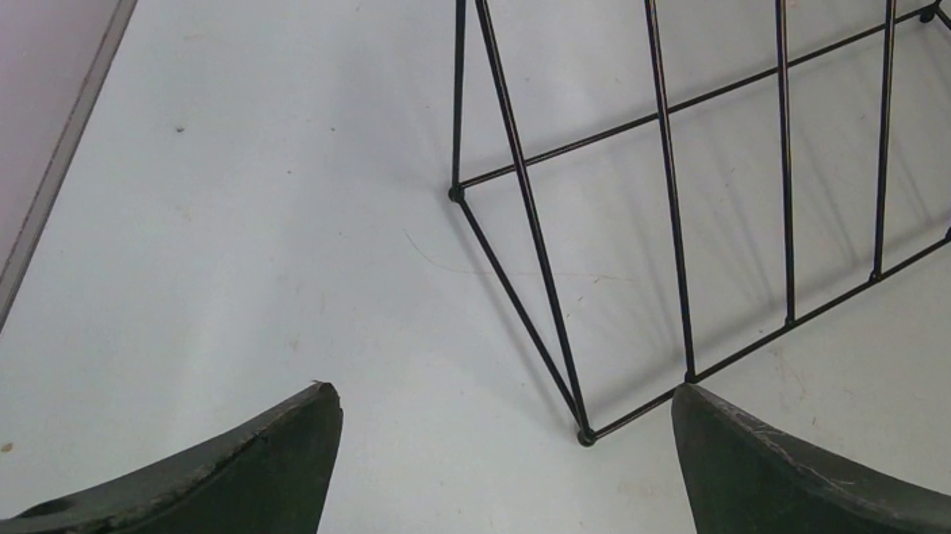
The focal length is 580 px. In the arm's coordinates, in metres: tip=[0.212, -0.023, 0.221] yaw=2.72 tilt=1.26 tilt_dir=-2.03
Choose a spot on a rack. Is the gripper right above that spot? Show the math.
Rack: pixel (587, 433)
Spot straight below the gripper: (464, 485)
Gap right in the picture ≈ 0.077 m
Gap up in the picture ≈ 0.032 m
Picture right, in the arm's axes = (cos(yaw), sin(yaw)) = (cos(2.72), sin(2.72)) = (-0.912, 0.409)
Picture up, in the arm's axes = (-sin(yaw), cos(yaw)) = (-0.409, -0.912)
Move = gap right · picture right + gap up · picture up = 0.077 · (-0.912, 0.409) + 0.032 · (-0.409, -0.912) = (-0.083, 0.002) m
Goal = tip + move = (0.212, -0.023) + (-0.083, 0.002) = (0.129, -0.021) m
Distance to move = √((-0.083)² + 0.002²) = 0.083 m
Lined up (within 0.02 m)? 0.083 ≥ 0.02, so no
